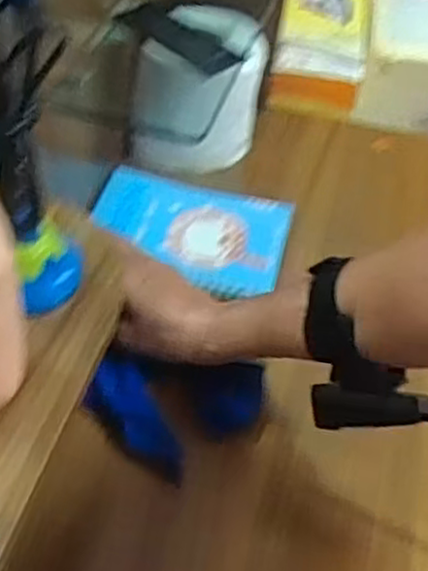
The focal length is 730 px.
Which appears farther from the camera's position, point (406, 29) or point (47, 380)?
point (406, 29)

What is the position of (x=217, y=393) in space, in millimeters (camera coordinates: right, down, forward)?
(3, 80, 535)

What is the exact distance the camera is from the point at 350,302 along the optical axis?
42.7cm

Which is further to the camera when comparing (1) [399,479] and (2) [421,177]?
(2) [421,177]

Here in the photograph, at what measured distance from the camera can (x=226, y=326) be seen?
1.622 ft

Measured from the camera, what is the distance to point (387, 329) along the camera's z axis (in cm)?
41.3

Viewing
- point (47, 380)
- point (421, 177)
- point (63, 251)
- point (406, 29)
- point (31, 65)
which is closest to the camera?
point (31, 65)

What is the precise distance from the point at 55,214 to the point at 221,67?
0.193 metres

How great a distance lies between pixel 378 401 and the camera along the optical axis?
0.447 metres

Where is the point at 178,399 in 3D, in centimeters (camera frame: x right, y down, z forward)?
(-2.7, 8.4, 53.2)

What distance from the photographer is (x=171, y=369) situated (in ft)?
1.755

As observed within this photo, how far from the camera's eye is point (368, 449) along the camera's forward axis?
52.7 centimetres

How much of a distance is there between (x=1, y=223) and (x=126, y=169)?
400 mm

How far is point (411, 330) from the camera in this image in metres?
0.403

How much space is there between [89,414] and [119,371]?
3.9 centimetres

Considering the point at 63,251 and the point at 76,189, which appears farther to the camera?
the point at 76,189

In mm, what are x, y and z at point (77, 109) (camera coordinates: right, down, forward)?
(-95, -121, 503)

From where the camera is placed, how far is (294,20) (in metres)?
0.878

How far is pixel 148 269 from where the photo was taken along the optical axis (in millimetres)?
540

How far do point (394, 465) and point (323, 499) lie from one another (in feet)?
0.194

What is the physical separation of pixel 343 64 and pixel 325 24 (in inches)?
3.42

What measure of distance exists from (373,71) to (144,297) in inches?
17.89

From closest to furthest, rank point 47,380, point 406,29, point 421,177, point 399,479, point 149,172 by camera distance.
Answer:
point 47,380 < point 399,479 < point 149,172 < point 421,177 < point 406,29
